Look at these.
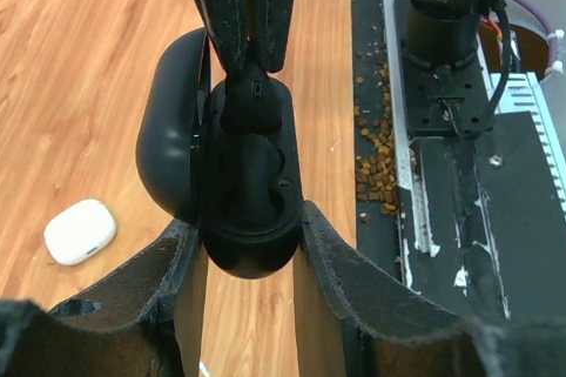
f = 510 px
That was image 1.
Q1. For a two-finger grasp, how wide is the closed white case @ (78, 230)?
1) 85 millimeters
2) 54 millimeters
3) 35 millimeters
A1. 2

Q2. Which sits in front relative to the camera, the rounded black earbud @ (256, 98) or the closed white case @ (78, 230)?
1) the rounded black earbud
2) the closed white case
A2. 1

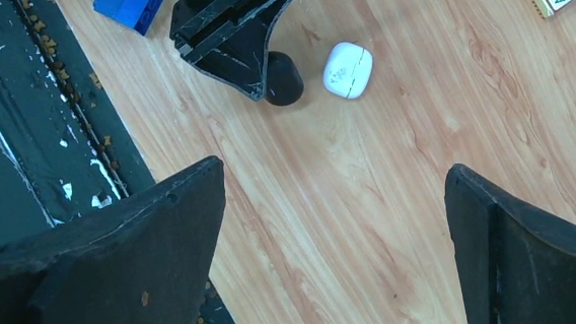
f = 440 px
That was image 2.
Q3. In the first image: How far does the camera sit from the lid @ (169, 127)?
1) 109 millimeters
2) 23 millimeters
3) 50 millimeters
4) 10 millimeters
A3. 1

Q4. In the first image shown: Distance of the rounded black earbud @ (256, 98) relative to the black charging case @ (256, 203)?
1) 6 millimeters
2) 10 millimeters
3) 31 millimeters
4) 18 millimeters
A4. 3

